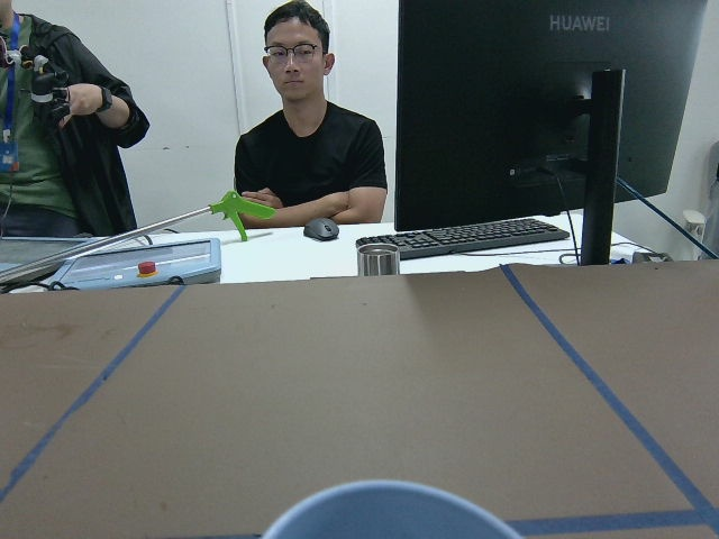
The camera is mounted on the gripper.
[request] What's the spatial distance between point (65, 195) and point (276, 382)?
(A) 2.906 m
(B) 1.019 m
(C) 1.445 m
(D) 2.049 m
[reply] (C)
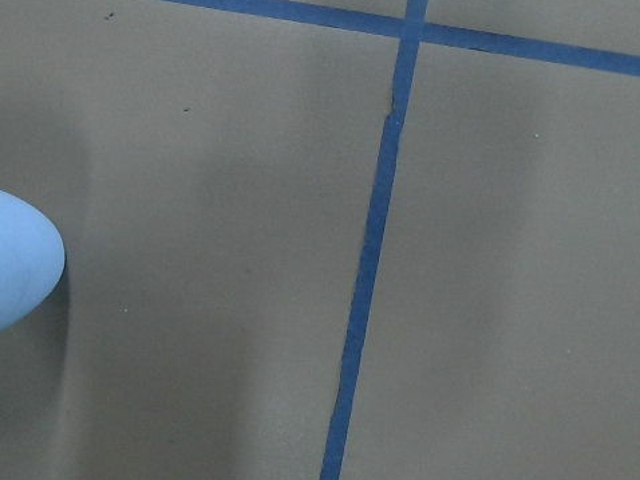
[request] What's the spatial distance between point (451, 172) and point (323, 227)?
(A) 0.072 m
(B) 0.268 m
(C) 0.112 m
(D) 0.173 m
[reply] (A)
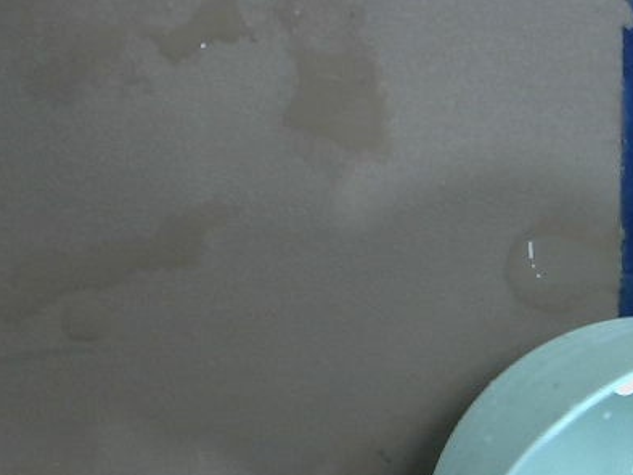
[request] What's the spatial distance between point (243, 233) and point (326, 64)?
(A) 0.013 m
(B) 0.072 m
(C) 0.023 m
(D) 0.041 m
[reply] (D)
